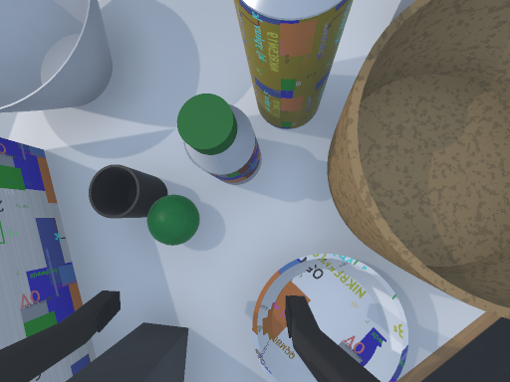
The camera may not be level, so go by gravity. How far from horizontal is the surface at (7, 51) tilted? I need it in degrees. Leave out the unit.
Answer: 63
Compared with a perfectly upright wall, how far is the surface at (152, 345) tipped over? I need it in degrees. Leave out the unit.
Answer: 0
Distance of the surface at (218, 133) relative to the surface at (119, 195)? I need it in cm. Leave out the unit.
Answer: 13
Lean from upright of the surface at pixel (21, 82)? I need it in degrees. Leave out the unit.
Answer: 27
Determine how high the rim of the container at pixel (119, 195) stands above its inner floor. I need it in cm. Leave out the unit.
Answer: 5
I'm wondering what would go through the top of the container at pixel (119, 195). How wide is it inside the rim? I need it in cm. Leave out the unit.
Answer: 3
